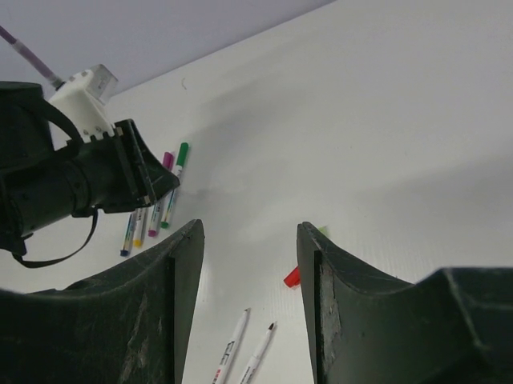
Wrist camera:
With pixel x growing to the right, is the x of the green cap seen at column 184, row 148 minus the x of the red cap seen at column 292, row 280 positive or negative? Negative.
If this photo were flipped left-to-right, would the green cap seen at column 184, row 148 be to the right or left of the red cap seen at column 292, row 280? Right.
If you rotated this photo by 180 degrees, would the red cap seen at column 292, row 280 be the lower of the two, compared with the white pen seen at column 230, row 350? Yes.
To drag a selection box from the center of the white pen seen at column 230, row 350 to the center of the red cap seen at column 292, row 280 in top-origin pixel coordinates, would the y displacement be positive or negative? Negative.
